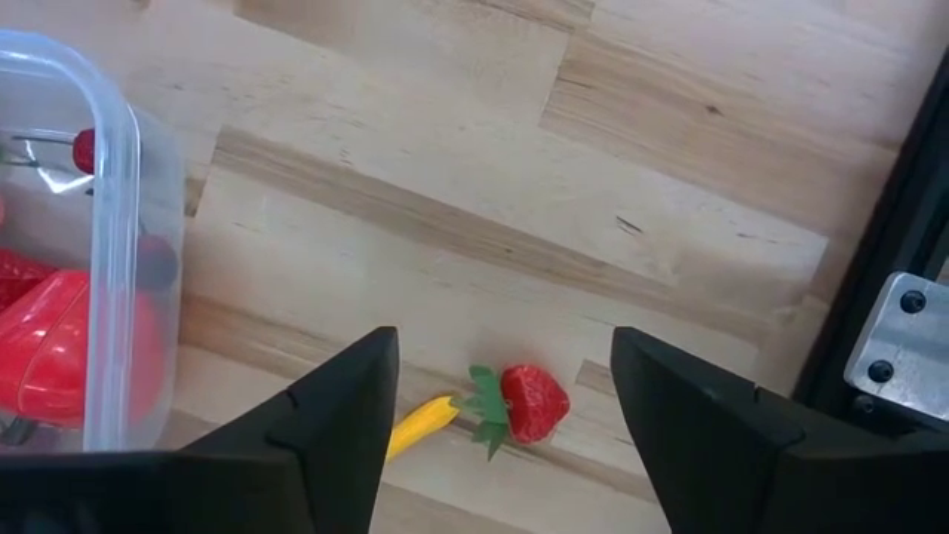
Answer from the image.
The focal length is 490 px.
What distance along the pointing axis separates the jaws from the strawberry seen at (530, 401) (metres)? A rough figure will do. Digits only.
0.07

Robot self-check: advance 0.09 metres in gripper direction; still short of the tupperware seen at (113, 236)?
No.

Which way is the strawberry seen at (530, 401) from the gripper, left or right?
right

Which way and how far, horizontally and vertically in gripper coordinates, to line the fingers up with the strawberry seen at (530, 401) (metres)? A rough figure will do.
right by 0.01, down by 0.06

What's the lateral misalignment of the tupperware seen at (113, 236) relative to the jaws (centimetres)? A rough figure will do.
left by 12

